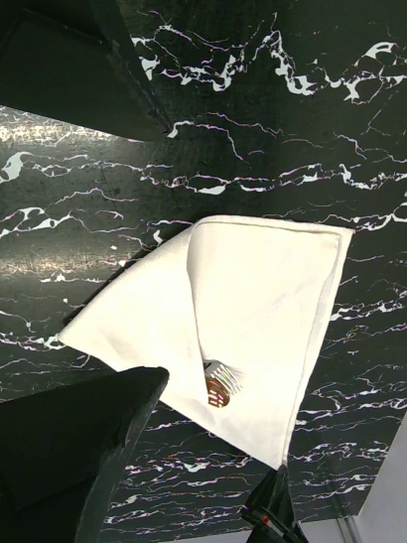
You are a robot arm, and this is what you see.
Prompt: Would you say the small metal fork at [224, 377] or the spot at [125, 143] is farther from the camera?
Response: The small metal fork at [224, 377]

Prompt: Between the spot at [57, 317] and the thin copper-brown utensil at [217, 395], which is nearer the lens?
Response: The spot at [57, 317]

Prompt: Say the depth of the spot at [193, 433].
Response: Around 60.8 centimetres

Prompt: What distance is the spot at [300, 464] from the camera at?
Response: Around 69.6 centimetres

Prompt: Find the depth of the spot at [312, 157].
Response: Around 38.2 centimetres

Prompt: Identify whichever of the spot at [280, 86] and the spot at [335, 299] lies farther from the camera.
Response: The spot at [335, 299]

